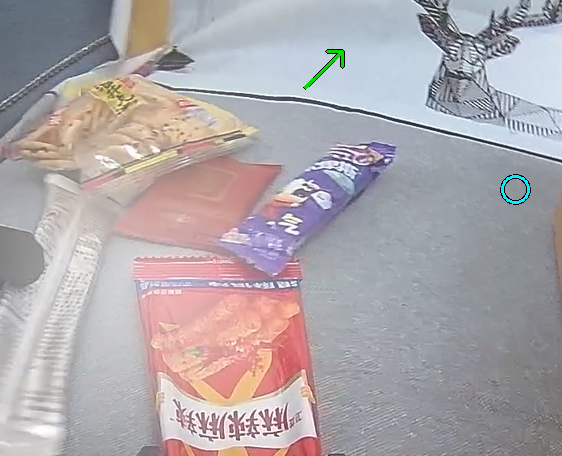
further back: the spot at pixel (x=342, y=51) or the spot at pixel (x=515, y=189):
The spot at pixel (x=342, y=51).
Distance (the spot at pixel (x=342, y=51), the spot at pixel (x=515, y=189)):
8 inches.
